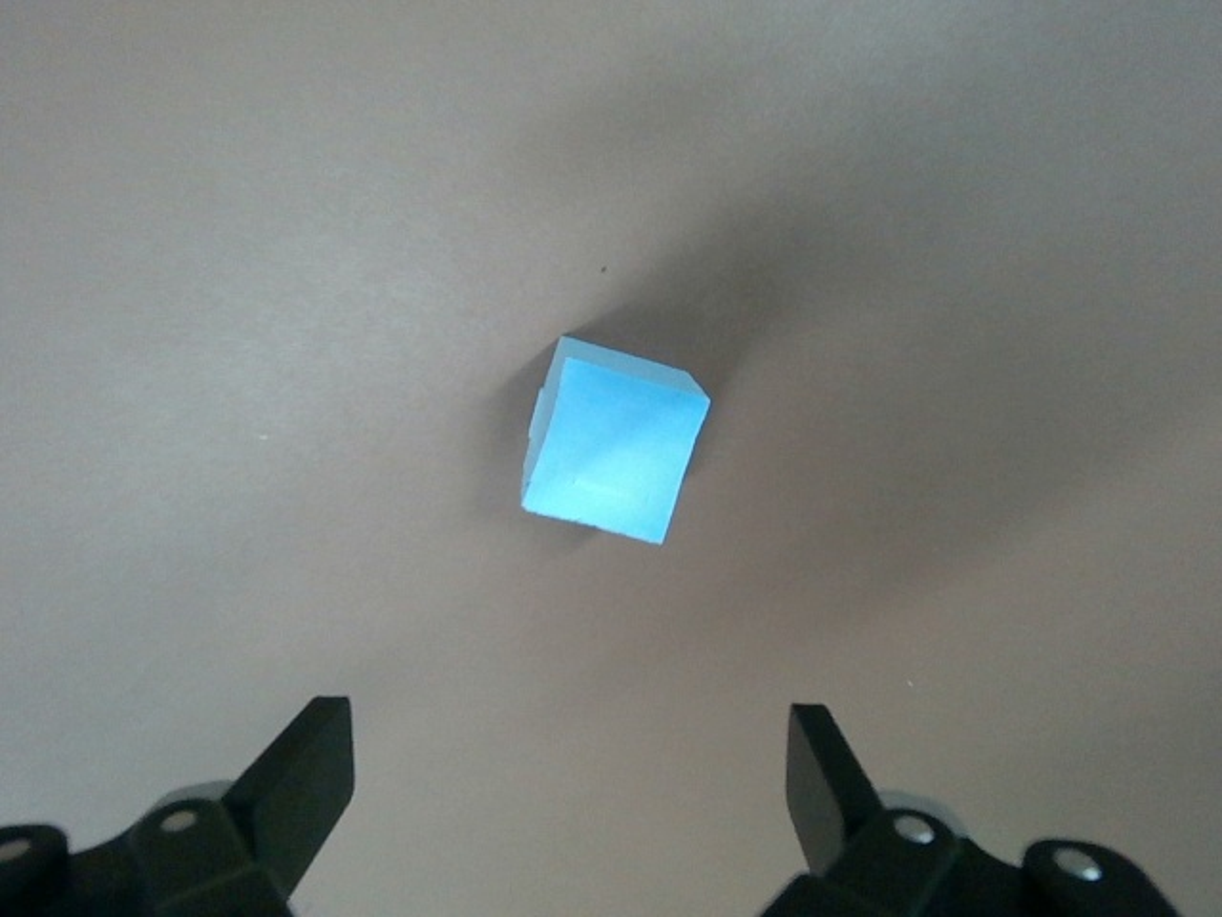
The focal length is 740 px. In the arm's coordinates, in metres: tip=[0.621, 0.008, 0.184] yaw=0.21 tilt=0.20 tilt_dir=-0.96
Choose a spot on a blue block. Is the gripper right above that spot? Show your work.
Blue block: pixel (617, 419)
Spot straight below the gripper: (562, 495)
Gap right in the picture: about 0.021 m
Gap up in the picture: about 0.048 m
Picture right, in the arm's axes = (cos(yaw), sin(yaw)) = (cos(0.21), sin(0.21)) = (0.978, 0.208)
Picture up, in the arm's axes = (-sin(yaw), cos(yaw)) = (-0.208, 0.978)
Move = gap right * picture right + gap up * picture up = 0.021 * (0.978, 0.208) + 0.048 * (-0.208, 0.978) = (0.011, 0.051) m
Target = tip + move = (0.621, 0.008) + (0.011, 0.051) = (0.632, 0.059) m
Distance to move = sqrt(0.011^2 + 0.051^2) = 0.052 m
Lined up (within 0.02 m)? 0.052 >= 0.02, so no
